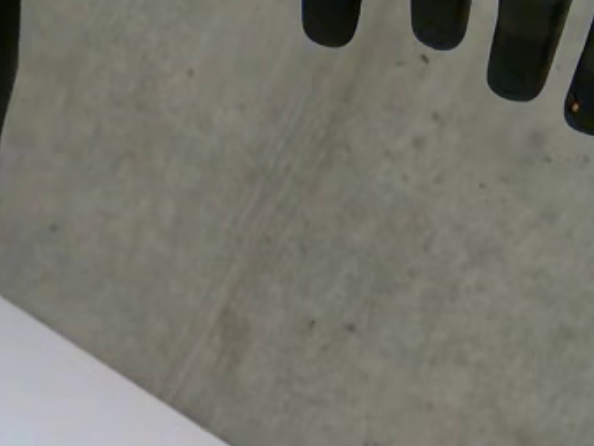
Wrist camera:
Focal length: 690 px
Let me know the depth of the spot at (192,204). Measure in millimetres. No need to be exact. 717
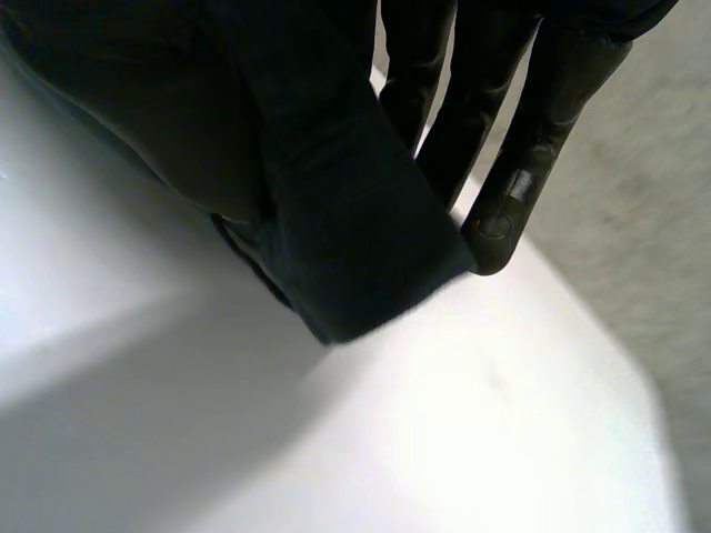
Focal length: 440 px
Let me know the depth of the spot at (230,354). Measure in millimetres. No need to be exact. 220
